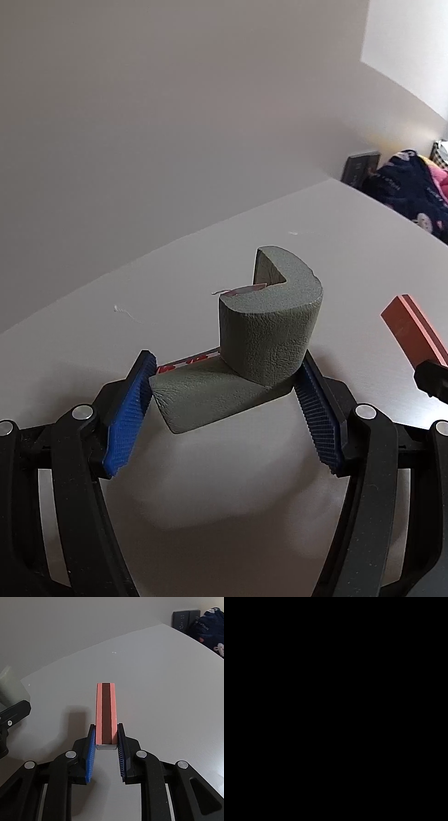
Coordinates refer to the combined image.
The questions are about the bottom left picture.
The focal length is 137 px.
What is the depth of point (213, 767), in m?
0.109
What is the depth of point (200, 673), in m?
0.208
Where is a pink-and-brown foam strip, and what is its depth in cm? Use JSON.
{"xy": [106, 709], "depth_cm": 12.3}
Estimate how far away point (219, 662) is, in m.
0.217
